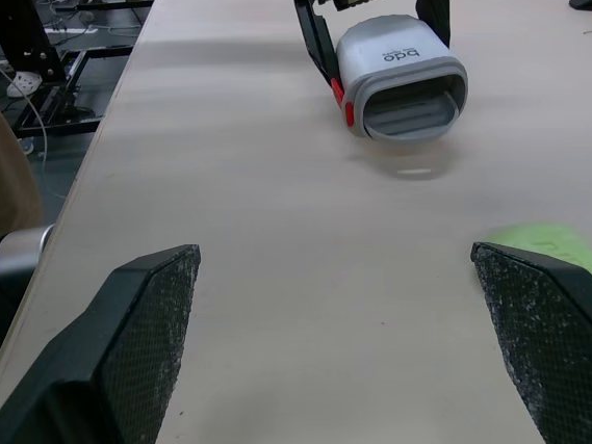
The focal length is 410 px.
Depth of point (531, 344) from the viewer? [millimetres] Roughly is fine.
Answer:
Roughly 78 mm.
How far does the camera sit from point (469, 171)? [millimetres] Roughly is fine.
Answer:
Roughly 240 mm.
If you stretched a string from point (394, 70) straight to point (174, 309), how long would it be? [millimetres] Roughly is fine.
Answer:
Roughly 196 mm.
